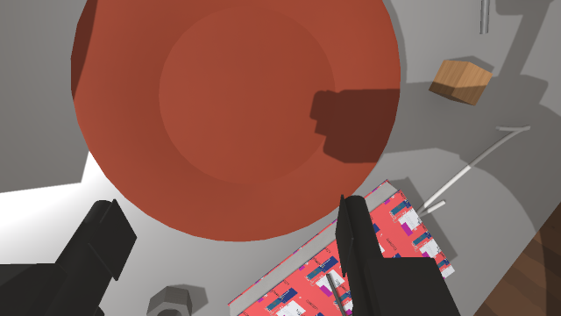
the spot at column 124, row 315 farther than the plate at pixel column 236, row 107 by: 5.8 cm
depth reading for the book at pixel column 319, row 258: 29.9 cm
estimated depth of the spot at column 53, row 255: 26.4 cm
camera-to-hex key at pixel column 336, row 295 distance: 31.8 cm
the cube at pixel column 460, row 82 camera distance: 25.2 cm
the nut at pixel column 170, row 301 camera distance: 28.6 cm
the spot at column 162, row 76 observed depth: 22.5 cm
